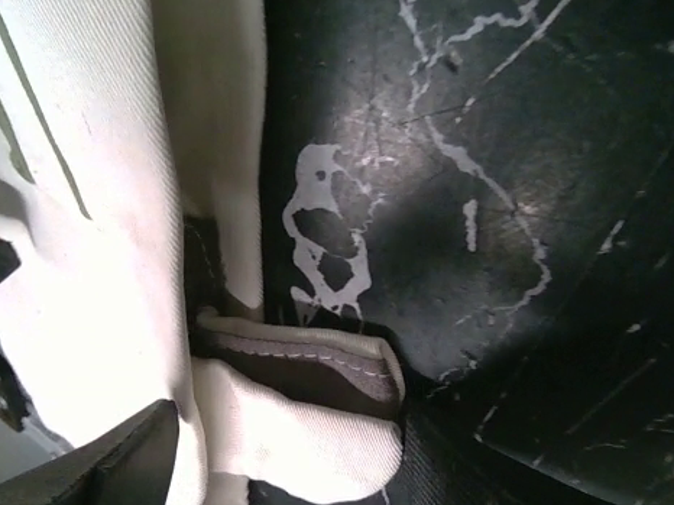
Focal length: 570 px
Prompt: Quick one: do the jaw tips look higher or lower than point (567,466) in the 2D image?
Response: higher

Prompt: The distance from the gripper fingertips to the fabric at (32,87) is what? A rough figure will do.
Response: 10 centimeters

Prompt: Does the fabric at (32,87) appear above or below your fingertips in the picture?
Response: above

